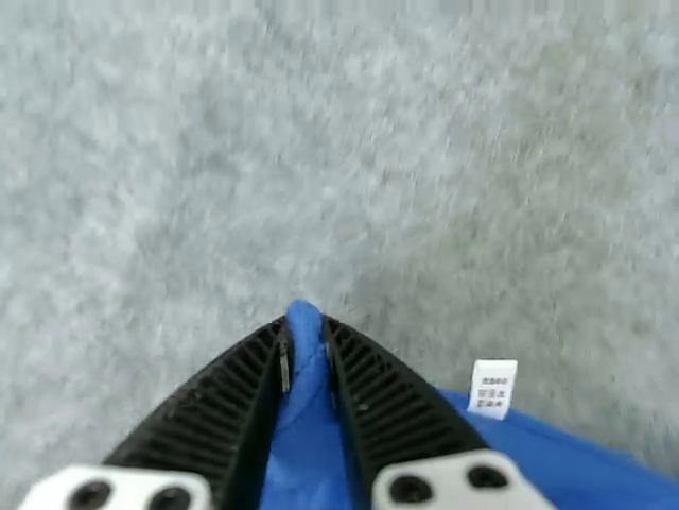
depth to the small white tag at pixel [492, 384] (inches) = 7
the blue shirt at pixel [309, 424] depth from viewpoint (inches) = 5
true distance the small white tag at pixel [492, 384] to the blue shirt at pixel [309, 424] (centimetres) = 8
